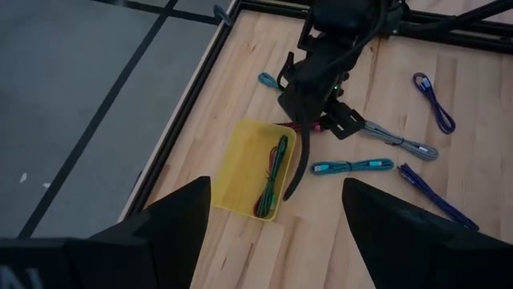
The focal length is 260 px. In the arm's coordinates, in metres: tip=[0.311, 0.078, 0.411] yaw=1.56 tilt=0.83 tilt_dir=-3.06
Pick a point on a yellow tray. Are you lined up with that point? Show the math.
Yellow tray: pixel (241, 180)
Where the gripper would land if lowered vertically: (286, 260)
Gap right in the picture ≈ -0.088 m
Gap up in the picture ≈ 0.156 m
Picture right, in the arm's axes = (cos(yaw), sin(yaw)) = (cos(1.56), sin(1.56)) = (0.011, 1.000)
Picture up, in the arm's axes = (-sin(yaw), cos(yaw)) = (-1.000, 0.011)
Move = gap right * picture right + gap up * picture up = -0.088 * (0.011, 1.000) + 0.156 * (-1.000, 0.011) = (-0.157, -0.086) m
Target = tip + move = (0.311, 0.078) + (-0.157, -0.086) = (0.154, -0.008) m
Distance to move = sqrt((-0.157)^2 + (-0.086)^2) = 0.179 m
Lined up (within 0.02 m)? 0.179 >= 0.02, so no
